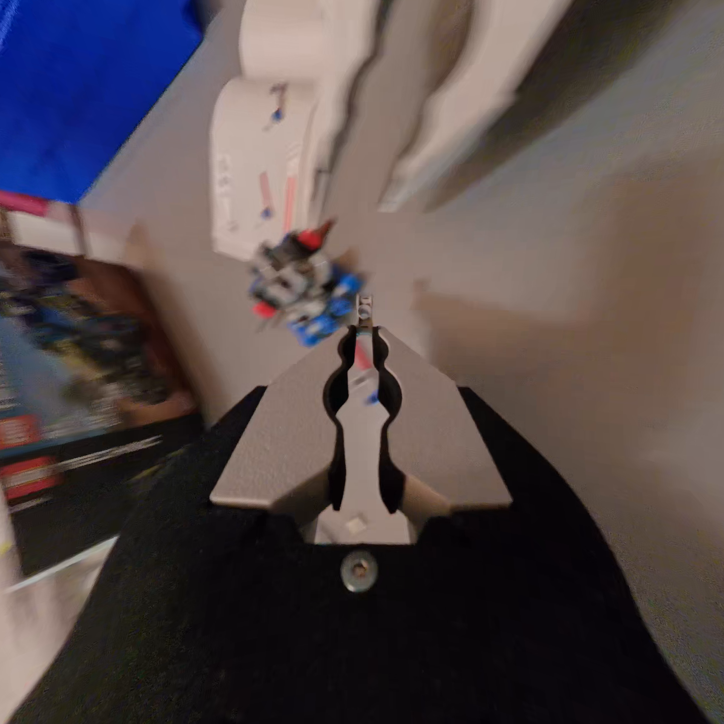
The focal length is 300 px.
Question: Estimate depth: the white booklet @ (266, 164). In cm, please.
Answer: 22.7

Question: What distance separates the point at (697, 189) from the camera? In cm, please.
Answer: 14.2

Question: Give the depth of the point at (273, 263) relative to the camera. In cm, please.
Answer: 19.9

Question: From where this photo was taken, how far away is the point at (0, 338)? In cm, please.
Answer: 21.0

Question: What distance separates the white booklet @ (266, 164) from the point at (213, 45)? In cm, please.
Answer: 15.1

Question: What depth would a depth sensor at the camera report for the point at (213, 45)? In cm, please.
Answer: 26.8

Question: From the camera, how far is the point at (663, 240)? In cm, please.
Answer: 14.8

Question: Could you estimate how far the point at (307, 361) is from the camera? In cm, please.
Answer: 10.9

